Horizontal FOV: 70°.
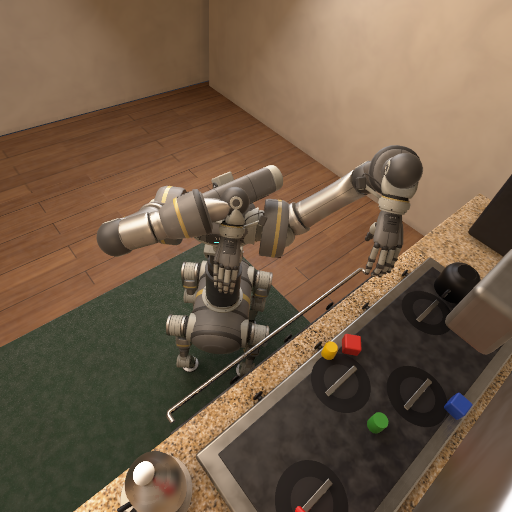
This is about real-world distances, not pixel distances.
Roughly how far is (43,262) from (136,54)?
2.437m

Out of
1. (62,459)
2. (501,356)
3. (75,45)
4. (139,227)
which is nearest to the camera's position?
(139,227)

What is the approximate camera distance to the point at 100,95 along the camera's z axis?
12.213ft

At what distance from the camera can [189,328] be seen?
167.8cm

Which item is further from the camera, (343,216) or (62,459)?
(343,216)

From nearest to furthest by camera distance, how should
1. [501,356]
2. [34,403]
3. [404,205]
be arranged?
[404,205] → [501,356] → [34,403]

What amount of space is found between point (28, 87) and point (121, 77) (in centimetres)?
88.1

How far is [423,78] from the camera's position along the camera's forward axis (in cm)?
246.0

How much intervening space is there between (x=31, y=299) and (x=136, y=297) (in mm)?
646

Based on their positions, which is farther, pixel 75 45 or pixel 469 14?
pixel 75 45

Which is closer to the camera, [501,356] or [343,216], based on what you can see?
[501,356]

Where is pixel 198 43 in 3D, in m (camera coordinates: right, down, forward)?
(-0.645, -2.385, 4.071)

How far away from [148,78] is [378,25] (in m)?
2.490

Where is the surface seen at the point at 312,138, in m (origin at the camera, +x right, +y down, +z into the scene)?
(0.542, -1.128, 3.482)

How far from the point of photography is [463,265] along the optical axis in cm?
134.3

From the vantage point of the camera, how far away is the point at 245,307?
1.779 m

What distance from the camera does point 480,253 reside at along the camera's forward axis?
162.8 cm

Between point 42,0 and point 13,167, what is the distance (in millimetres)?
1367

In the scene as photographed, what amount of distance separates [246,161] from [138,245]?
2730 mm

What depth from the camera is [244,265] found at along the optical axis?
1.918 metres

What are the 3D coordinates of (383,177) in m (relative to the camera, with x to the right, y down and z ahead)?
(0.273, -0.168, 0.778)

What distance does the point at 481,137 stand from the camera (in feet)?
7.713

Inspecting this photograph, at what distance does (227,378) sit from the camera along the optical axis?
207.5cm
